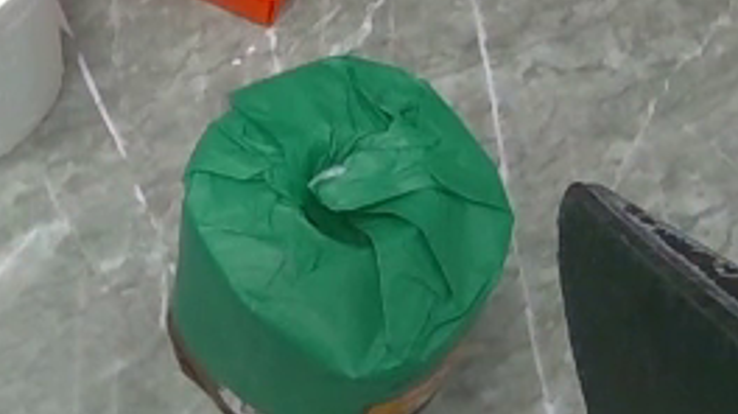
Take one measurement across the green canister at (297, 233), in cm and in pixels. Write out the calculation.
Actual size ~ 10.7 cm
Endpoints: (185, 168), (465, 332)
Size in pixels = sqrt((465 - 185)**2 + (332 - 168)**2) = 324 px
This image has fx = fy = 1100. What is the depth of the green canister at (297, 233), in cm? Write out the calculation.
Depth = focal length * actual size / size in pixels = 1100 * 10.7 / 324 = 36.3 cm
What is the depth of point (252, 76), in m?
0.528
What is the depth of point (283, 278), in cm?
35.2
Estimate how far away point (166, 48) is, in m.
0.531
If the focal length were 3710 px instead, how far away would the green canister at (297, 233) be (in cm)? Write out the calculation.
Depth = focal length * actual size / size in pixels = 3710 * 10.7 / 324 = 122.5 cm
